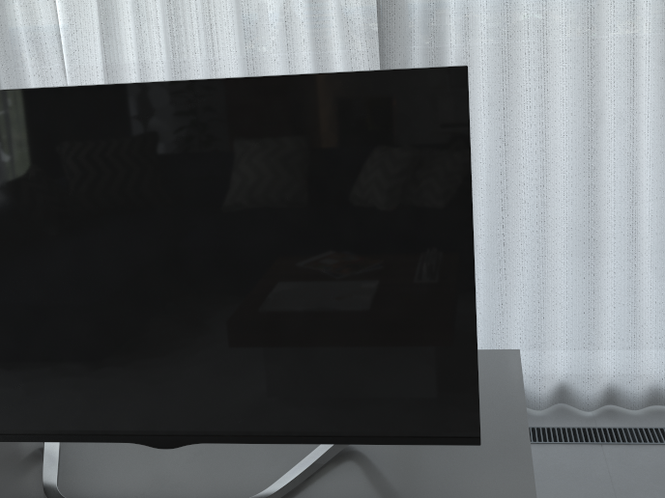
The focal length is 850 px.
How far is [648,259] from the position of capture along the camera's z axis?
2.80 meters

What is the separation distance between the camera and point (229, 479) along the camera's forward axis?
173cm

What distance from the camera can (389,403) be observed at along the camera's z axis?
5.28ft

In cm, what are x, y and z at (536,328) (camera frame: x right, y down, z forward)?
(69, 27, 289)

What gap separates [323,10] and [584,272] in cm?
122

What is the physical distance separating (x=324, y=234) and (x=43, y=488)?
30.7 inches

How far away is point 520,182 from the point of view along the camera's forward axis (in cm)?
279

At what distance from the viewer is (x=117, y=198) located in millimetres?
1590

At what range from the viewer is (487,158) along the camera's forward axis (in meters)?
2.80

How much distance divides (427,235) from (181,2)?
1673mm

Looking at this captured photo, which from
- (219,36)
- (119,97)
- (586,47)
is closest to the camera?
(119,97)

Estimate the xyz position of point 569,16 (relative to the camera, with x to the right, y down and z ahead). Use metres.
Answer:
(0.75, -0.73, 2.64)

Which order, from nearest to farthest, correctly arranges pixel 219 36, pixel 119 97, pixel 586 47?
pixel 119 97
pixel 586 47
pixel 219 36

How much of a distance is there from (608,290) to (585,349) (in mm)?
217

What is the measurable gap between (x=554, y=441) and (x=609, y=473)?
32cm

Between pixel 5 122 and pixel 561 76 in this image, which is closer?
pixel 5 122

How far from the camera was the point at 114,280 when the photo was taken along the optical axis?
164cm

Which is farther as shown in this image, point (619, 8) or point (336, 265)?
point (619, 8)

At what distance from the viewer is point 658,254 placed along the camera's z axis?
2.77m

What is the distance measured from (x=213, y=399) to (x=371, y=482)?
0.34 meters

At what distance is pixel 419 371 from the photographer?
158 centimetres

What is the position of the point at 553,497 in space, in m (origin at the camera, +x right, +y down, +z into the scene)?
(0.63, 0.71, 2.47)

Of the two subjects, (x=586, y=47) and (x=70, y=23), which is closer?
(x=586, y=47)
